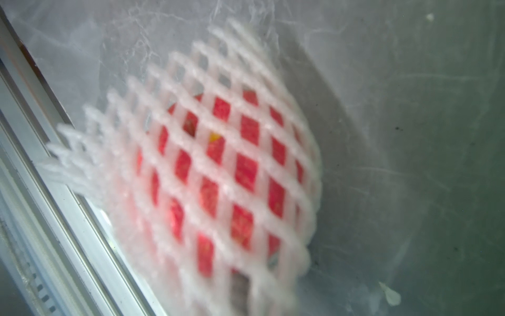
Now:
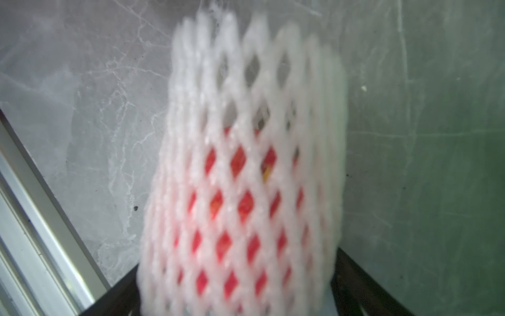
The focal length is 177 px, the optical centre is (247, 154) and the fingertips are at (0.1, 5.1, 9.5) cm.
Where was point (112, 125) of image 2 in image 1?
[136, 77]
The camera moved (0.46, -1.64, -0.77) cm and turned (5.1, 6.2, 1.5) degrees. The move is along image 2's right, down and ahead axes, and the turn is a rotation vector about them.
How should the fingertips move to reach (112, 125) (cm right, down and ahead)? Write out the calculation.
In image 1: (136, 77)
Lens distortion: small, but non-square pixels can throw off triangulation
Depth: about 11.8 cm
Right of the camera = (x - centre x) * depth / focal length = (112 - 247) * 11.8 / 177 = -9.0 cm
Down from the camera = (y - centre y) * depth / focal length = (125 - 154) * 11.8 / 177 = -1.9 cm
From the fingertips = (right, down, depth) - fingertips = (-9.0, -1.9, 11.8) - (0.1, 5.1, 9.5) = (-9.1, -7.0, 2.3) cm
Between the fingers? no
